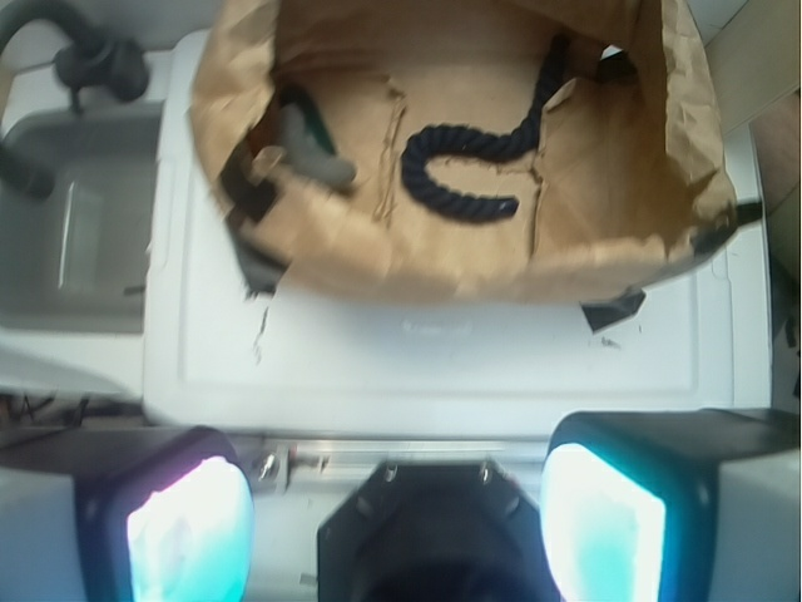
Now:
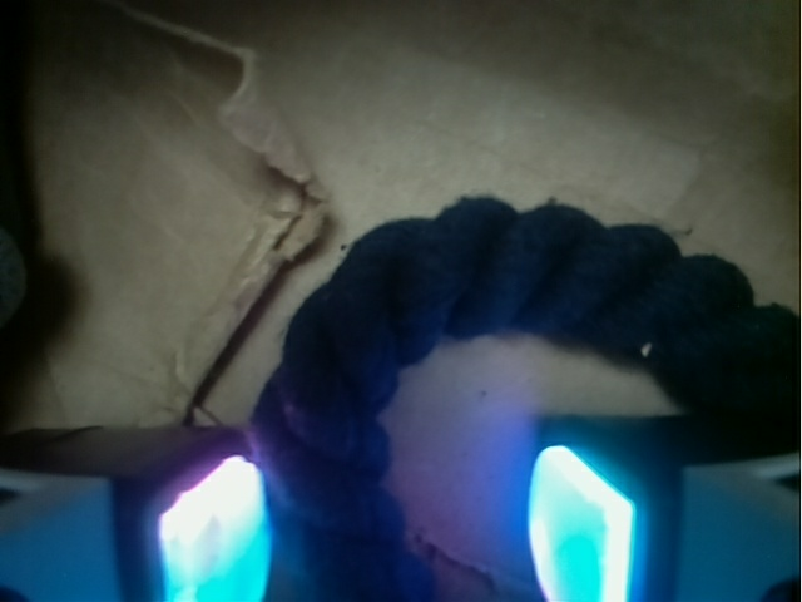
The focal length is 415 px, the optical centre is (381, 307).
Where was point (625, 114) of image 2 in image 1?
[448, 64]
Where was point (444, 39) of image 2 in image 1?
[410, 63]
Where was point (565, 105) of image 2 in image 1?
[437, 66]
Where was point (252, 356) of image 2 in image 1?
[399, 133]
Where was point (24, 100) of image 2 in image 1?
[323, 104]
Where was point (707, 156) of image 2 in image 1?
[466, 64]
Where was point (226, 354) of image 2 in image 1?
[394, 135]
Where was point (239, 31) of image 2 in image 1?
[370, 75]
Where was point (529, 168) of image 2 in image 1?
[435, 80]
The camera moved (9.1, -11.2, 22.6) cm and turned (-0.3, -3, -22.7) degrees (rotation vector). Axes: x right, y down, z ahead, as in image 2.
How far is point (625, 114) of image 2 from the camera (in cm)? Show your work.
Same point in image 1: (448, 64)
Lens distortion: too large to triangulate
Estimated depth ≈ 5.4 cm
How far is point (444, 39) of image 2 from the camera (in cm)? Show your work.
Same point in image 1: (410, 63)
Lens distortion: too large to triangulate
Estimated depth ≈ 5.5 cm
